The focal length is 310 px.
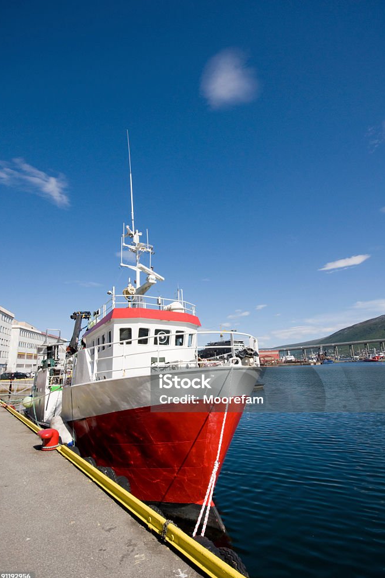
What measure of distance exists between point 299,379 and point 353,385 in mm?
16056

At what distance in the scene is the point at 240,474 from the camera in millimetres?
10896

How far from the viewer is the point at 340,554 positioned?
20.4 ft

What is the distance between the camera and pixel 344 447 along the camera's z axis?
13.9 meters

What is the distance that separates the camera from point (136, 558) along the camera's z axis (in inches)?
159

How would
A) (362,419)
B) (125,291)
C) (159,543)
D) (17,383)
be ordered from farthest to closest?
(17,383) > (362,419) > (125,291) > (159,543)

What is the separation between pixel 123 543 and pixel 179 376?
3.28 meters

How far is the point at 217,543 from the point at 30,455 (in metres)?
5.88

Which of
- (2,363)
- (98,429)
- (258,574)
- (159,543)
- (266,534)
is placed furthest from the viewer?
(2,363)

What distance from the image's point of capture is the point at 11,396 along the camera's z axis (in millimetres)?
31314

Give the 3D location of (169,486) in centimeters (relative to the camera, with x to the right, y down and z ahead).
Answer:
(-57, 493, 763)

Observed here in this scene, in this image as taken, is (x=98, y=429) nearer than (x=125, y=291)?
Yes

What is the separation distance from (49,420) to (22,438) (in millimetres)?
4212

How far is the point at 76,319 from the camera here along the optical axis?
21.5 m

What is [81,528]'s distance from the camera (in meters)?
4.83

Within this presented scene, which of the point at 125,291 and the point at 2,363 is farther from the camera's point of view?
the point at 2,363

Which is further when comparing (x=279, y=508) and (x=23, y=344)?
(x=23, y=344)

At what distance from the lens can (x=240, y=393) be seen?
772cm

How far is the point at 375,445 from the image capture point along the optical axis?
1422cm

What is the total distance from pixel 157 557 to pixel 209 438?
3.40m

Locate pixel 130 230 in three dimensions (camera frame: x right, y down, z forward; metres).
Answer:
(-3.06, -2.80, 15.23)

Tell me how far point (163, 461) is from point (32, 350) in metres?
82.4

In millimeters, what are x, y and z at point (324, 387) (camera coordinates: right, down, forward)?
(20106, 15252, 47036)
